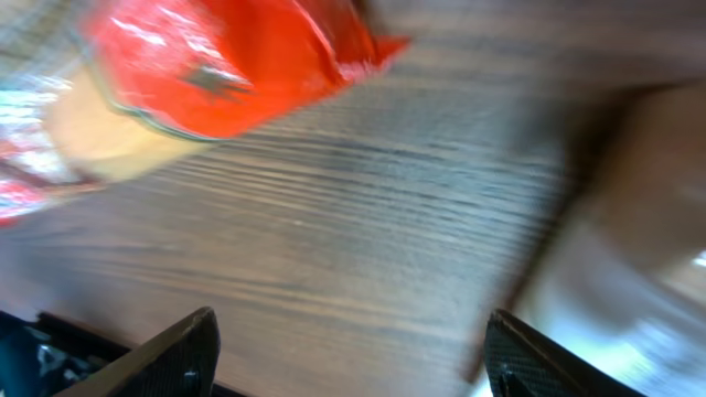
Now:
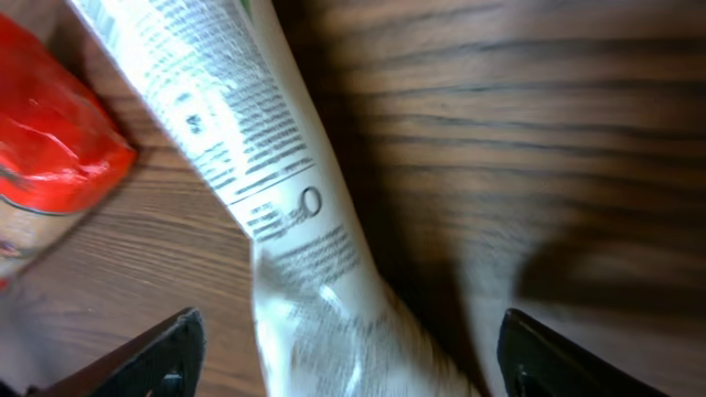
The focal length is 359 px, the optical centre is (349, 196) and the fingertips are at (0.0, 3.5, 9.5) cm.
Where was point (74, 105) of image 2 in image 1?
out of view
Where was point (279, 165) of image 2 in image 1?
out of view
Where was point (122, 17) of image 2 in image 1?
out of view
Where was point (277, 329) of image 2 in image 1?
out of view
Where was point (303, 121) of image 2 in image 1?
out of view
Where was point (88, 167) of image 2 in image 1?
[342, 67]
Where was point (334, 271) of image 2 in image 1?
out of view
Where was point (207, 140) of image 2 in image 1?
out of view
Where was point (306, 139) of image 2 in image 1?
out of view
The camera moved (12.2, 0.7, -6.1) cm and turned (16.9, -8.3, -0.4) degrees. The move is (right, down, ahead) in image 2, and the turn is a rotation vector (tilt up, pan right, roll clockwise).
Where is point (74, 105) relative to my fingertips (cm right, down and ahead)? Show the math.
Same point in image 1: out of view, so can't triangulate
Estimated depth ≈ 15.6 cm
Right of the camera ≈ -12.1 cm
Down from the camera ≈ -4.0 cm
Offset = (right, down, depth) - fingertips = (-12.1, -4.0, 15.6) - (0.0, 3.5, 9.5) = (-12.1, -7.5, 6.1) cm
Would closing now pinch that exact spot? no
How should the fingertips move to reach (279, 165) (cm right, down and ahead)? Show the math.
Same point in image 1: out of view, so can't triangulate
Estimated depth ≈ 8.5 cm
Right of the camera = (x - centre x) · depth / focal length = (279 - 349) · 8.5 / 359 = -1.7 cm
Down from the camera = (y - centre y) · depth / focal length = (165 - 196) · 8.5 / 359 = -0.7 cm
Offset = (right, down, depth) - fingertips = (-1.7, -0.7, 8.5) - (0.0, 3.5, 9.5) = (-1.7, -4.2, -1.0) cm
Would closing now pinch that exact spot? no
